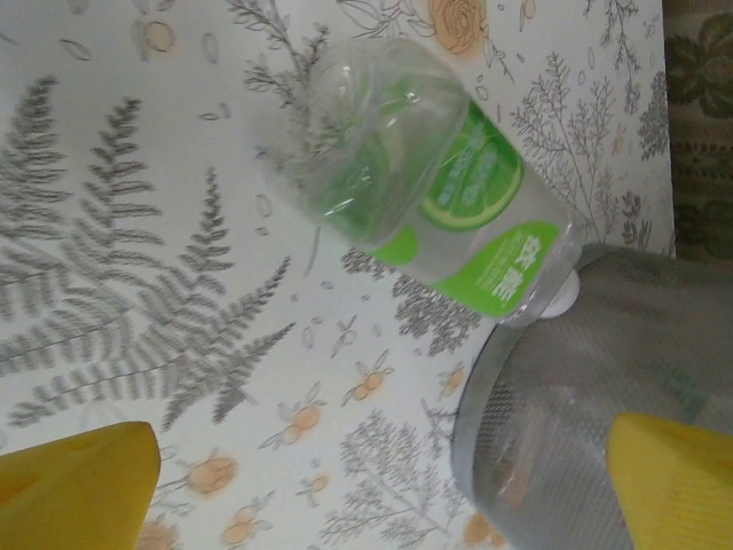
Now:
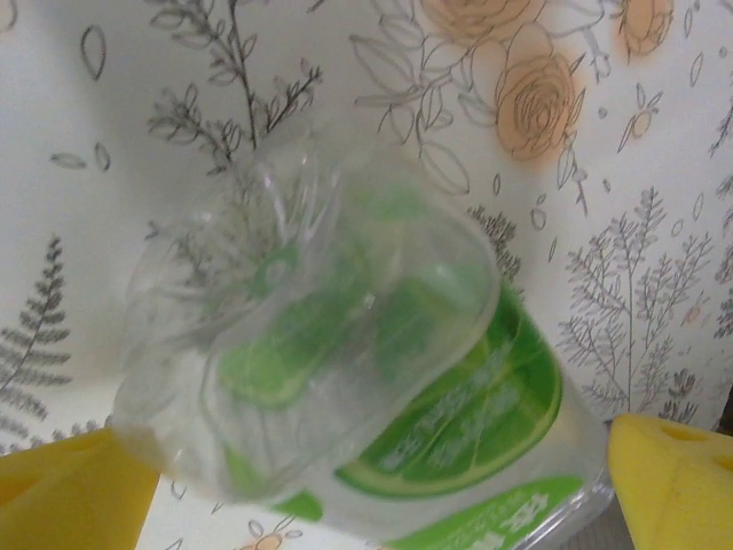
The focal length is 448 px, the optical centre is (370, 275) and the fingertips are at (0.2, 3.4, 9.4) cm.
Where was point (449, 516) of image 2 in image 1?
[482, 248]
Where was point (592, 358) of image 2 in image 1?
[554, 193]
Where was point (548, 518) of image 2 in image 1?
[545, 260]
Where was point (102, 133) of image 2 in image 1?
[223, 95]
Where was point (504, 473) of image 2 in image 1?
[505, 214]
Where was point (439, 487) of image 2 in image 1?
[471, 222]
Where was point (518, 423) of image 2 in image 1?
[502, 175]
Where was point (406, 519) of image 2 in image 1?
[459, 249]
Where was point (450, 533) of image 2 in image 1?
[487, 265]
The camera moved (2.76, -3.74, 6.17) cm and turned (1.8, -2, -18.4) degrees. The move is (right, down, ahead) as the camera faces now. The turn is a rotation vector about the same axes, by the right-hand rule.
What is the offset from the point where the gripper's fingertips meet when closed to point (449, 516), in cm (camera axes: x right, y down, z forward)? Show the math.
Same point in image 1: (482, 248)
Lens distortion: small
Without the rotation = (482, 248) rotated by (-1.8, 2, 18.4) degrees = (499, 301)
Shift in y = 301 - 516 = -215 px
Pixels from centre = 301 - 275 = 26 px
Depth = (focal length · move down - pixels from centre · move ahead) / shift = (448 · (-3.74) - 26 · 6.17) / (-215) = (-1675.52 - 160.42) / (-215) = -1835.94 / (-215) = 8.5 cm
Right of the camera = (x - centre x) · depth / focal length = (449 - 370) · 8.5 / 448 = 1.5 cm
Down from the camera = (y - centre y) · depth / focal length = (516 - 275) · 8.5 / 448 = 4.6 cm
From the fingertips = (right, down, depth) - fingertips = (1.5, 4.6, 8.5) - (0.2, 3.4, 9.4) = (1.3, 1.2, -0.9) cm
Would closing now pinch that exact spot? yes
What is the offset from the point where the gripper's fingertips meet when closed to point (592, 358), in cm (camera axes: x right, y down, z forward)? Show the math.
Same point in image 1: (554, 193)
Lens distortion: small
Without the rotation = (554, 193) rotated by (-1.8, 2, 18.4) degrees = (586, 271)
Shift in y = 271 - 358 = -87 px
Pixels from centre = 271 - 275 = -4 px
Depth = (focal length · move down - pixels from centre · move ahead) / shift = (448 · (-3.74) - (-4) · 6.17) / (-87) = (-1675.52 - (-24.68)) / (-87) = -1650.84 / (-87) = 19.0 cm
Right of the camera = (x - centre x) · depth / focal length = (592 - 370) · 19.0 / 448 = 9.4 cm
Down from the camera = (y - centre y) · depth / focal length = (358 - 275) · 19.0 / 448 = 3.5 cm
From the fingertips = (right, down, depth) - fingertips = (9.4, 3.5, 19.0) - (0.2, 3.4, 9.4) = (9.2, 0.1, 9.6) cm
Would closing now pinch that exact spot? no
